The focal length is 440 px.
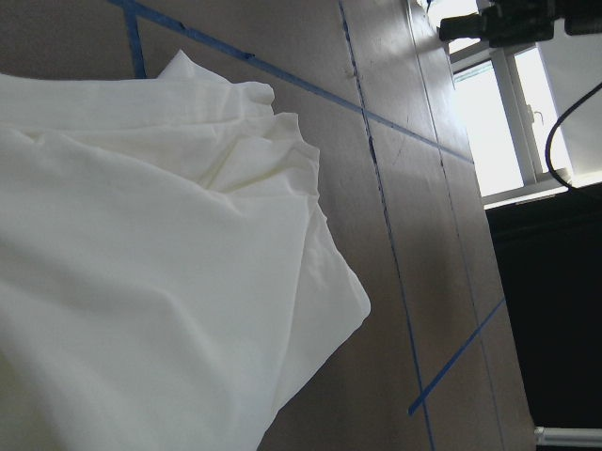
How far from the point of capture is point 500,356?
3.423ft

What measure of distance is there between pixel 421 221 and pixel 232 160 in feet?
1.64

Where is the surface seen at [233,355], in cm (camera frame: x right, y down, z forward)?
(-4.2, 7.8, 26.8)

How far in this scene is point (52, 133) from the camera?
207 mm

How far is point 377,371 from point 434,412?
0.18m

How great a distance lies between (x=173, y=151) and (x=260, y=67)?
0.598 ft

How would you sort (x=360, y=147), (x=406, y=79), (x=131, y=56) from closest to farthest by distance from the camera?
(x=131, y=56) < (x=360, y=147) < (x=406, y=79)

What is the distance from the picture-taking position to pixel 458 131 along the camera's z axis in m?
1.24

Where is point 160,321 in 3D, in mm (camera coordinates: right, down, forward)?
(-74, 49, 231)

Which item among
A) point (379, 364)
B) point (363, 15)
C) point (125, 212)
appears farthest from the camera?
point (363, 15)

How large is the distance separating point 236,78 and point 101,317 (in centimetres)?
25.3

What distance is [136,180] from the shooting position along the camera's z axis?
0.24 metres

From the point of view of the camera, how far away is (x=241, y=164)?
0.33m

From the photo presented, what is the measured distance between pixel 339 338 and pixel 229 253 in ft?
0.58

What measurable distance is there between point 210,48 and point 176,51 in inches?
1.70

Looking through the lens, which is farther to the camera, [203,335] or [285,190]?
[285,190]

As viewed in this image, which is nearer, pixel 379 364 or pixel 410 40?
pixel 379 364

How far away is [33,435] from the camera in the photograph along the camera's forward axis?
18.6 cm

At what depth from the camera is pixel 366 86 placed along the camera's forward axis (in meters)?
0.67

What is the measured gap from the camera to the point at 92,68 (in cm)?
26.2

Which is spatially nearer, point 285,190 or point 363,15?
point 285,190

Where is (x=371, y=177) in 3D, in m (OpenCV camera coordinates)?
(0.096, -0.070, 0.603)

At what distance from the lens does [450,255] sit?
861 mm
